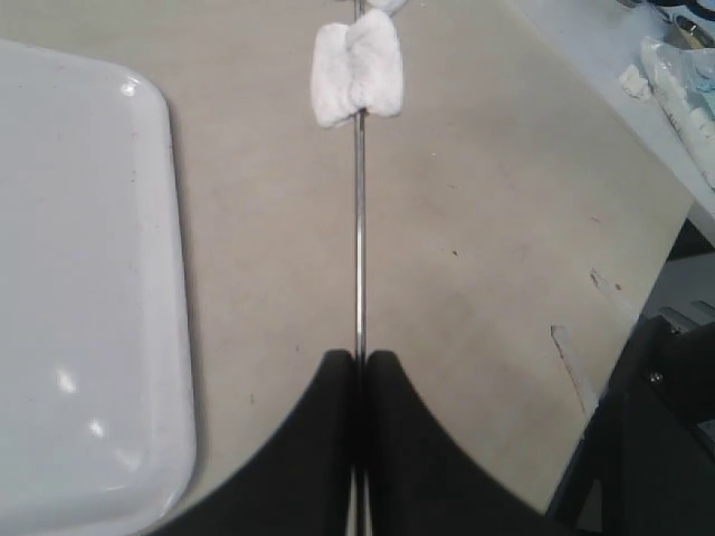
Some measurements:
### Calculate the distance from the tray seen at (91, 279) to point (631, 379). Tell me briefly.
About 36.8 centimetres, straight-line.

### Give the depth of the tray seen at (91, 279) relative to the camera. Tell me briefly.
Approximately 26.7 centimetres.

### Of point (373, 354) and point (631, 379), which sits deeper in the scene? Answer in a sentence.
I'd go with point (631, 379).

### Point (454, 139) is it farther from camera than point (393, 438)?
Yes.

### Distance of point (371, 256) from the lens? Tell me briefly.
36.7 centimetres, roughly.

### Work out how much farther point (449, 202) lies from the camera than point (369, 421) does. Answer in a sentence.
It's 35.1 centimetres deeper.

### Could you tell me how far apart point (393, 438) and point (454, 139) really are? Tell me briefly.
About 45.0 centimetres.

